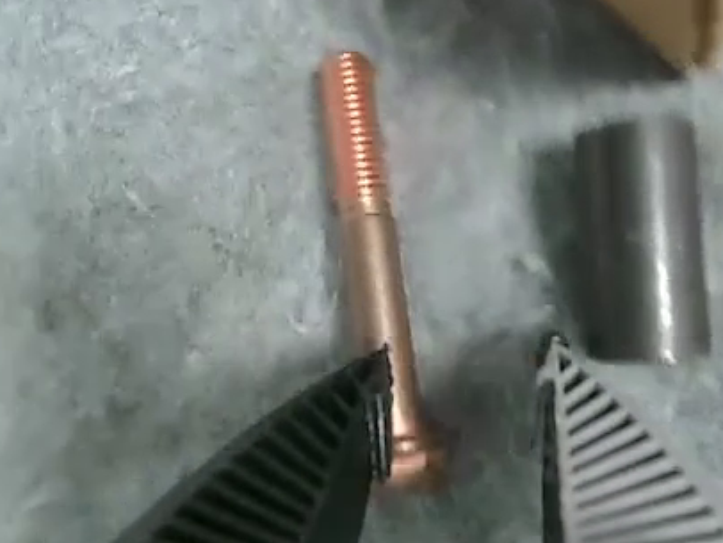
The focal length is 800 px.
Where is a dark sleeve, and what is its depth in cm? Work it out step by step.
Position in the image: (645, 243)
Edges: (625, 120), (643, 361)
Size in pixels = √((643 − 625)² + (361 − 120)²) = 242 px
Physical size ≈ 3.5 cm
Distance from the camera = focal length × physical size / size in pixels = 800 × 3.5 / 242 = 11.6 cm
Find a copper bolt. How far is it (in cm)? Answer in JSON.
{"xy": [365, 232], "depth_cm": 13.6}
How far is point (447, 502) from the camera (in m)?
0.14
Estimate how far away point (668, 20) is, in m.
0.11
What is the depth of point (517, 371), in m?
0.13
